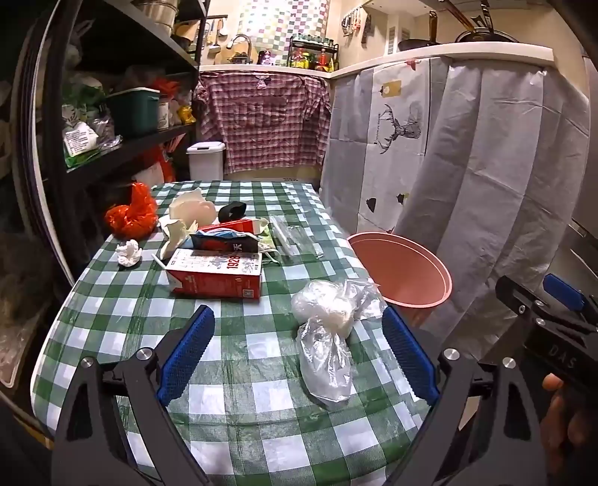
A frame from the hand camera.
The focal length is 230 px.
What's the camera's distance to the green checked table near (239, 393)?
~0.170 metres
Kindly provide the distance between the surface at (326, 144) and the face mask near (218, 232).
~1.218 metres
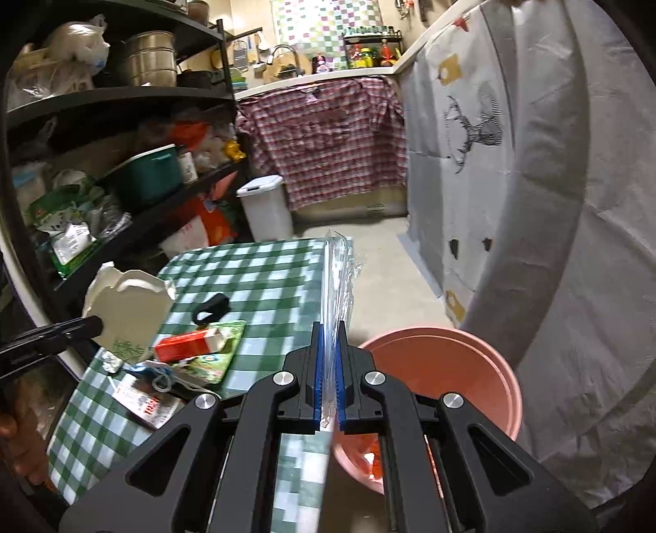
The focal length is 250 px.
What's the camera's distance to the pink bucket near (447, 369)?
~0.353 metres
Kindly provide the distance between the pink bucket near (447, 369) and the surface at (349, 171).
~1.064 metres
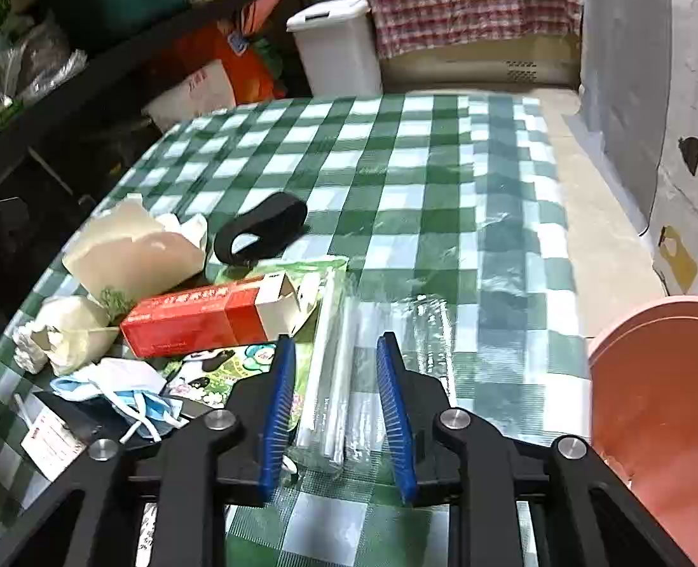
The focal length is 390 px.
What's the camera's distance to the blue face mask near (124, 392)?
~0.152 metres
Kindly provide the distance between the blue face mask near (124, 392) and the surface at (618, 437).
~0.424 metres
